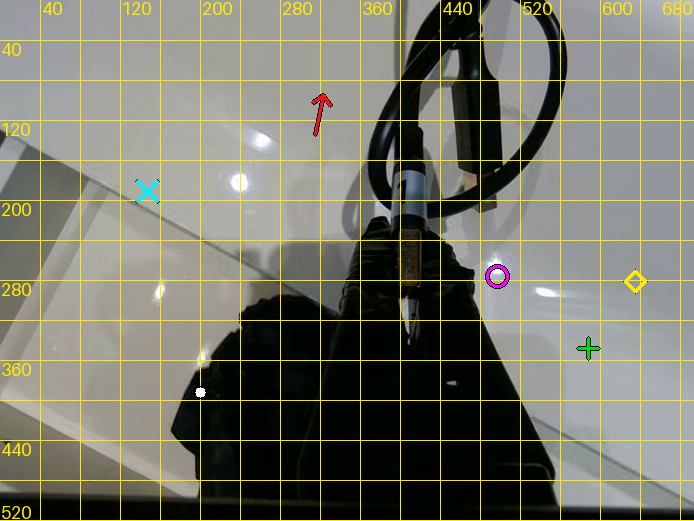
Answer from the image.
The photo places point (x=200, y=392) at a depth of 250 mm.
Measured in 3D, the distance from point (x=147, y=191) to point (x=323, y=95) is 77 mm.
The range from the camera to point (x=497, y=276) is 177 mm.
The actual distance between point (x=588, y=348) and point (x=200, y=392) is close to 190 mm.
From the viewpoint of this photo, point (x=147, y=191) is 178 mm away.
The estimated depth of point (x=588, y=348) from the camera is 176 mm.
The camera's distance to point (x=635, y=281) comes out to 178 mm.
